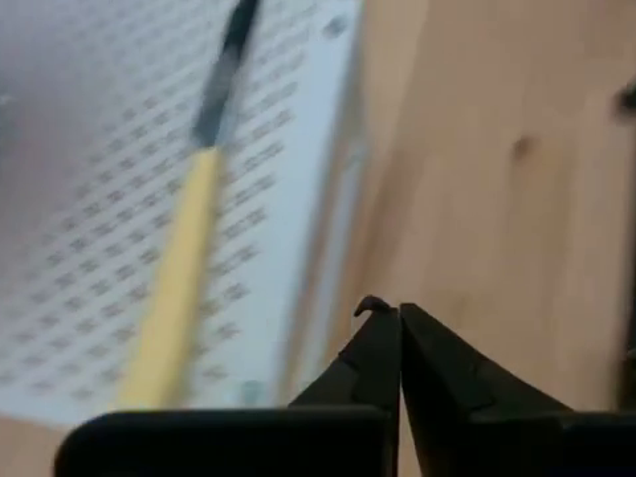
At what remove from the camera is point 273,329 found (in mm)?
162

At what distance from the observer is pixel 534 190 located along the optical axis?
0.30 metres

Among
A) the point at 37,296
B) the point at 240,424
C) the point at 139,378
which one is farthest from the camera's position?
the point at 37,296

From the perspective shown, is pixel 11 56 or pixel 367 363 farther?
pixel 11 56

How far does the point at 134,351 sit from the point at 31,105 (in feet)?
0.42

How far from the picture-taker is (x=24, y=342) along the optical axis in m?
0.17

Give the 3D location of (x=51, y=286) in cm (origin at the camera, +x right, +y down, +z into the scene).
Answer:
(-10.6, 1.9, 18.0)

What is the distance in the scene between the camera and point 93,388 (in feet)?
0.54

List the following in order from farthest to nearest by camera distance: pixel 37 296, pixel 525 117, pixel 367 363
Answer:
1. pixel 525 117
2. pixel 37 296
3. pixel 367 363

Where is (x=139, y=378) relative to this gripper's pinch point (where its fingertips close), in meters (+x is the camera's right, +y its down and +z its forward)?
(-0.082, 0.029, 0.047)

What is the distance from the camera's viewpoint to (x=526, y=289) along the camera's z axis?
0.28 metres

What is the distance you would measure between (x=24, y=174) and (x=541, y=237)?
298mm

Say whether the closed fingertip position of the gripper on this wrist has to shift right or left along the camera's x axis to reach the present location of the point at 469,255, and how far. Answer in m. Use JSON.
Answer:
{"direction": "right", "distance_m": 0.086}

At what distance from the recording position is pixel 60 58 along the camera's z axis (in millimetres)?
214

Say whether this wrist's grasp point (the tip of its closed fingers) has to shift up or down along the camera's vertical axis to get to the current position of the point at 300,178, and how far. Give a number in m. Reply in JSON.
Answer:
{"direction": "up", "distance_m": 0.045}

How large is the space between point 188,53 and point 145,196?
0.236 ft

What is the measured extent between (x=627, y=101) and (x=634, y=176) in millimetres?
63

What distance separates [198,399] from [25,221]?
10.7 centimetres

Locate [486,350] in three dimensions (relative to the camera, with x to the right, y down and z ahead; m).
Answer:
(0.110, 0.073, 0.271)

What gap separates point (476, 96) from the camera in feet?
1.06

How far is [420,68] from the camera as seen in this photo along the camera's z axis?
33.7cm

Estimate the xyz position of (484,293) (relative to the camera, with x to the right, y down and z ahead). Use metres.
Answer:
(0.113, 0.037, 0.281)

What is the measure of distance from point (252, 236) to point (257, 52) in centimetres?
8.8

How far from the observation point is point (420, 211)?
30.4 cm

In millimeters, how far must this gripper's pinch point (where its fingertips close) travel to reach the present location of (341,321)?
185

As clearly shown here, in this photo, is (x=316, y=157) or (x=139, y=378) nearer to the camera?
(x=139, y=378)

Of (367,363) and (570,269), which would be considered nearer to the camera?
(367,363)
